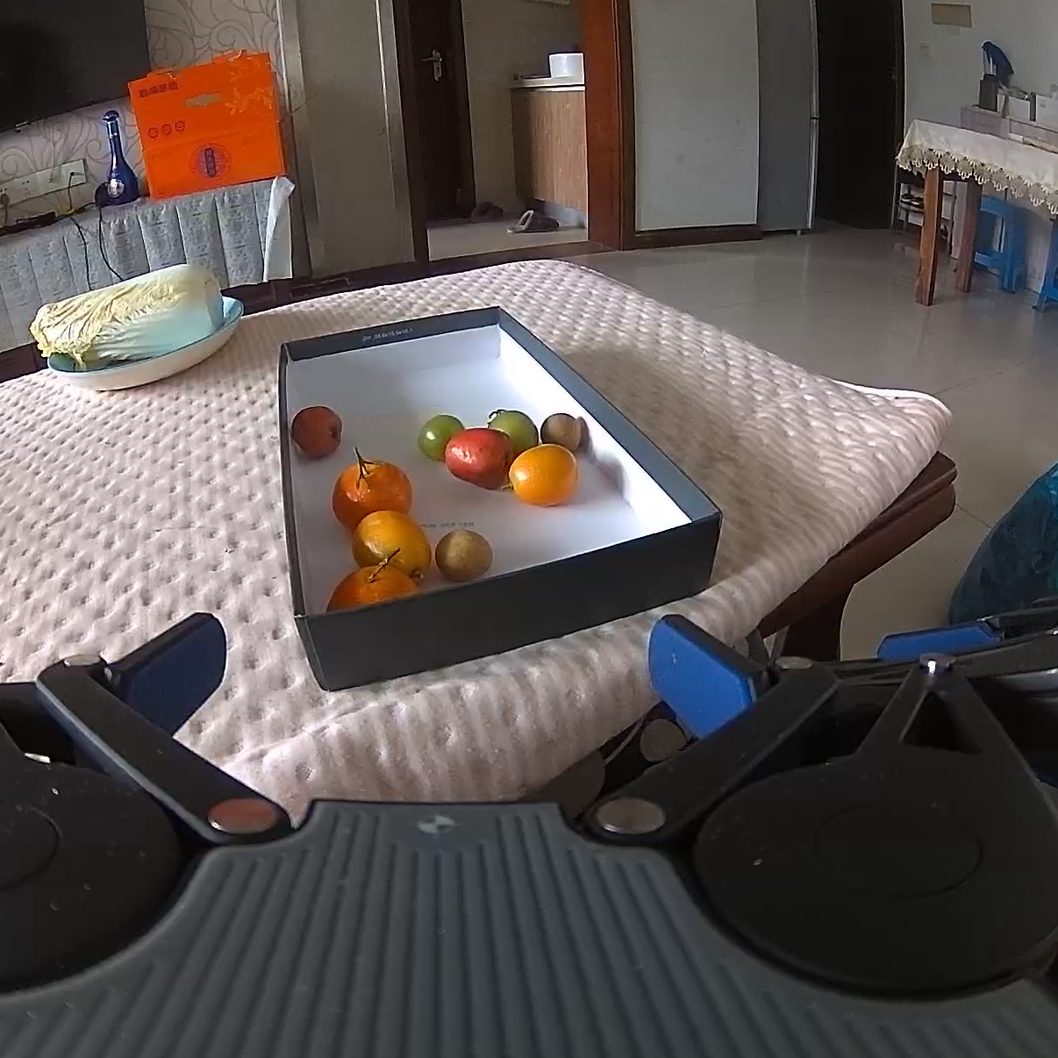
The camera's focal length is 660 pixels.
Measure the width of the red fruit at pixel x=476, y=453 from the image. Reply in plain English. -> It measures about 3.4 centimeters.
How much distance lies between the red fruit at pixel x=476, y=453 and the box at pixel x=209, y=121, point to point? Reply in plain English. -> Somewhere around 165.8 centimeters.
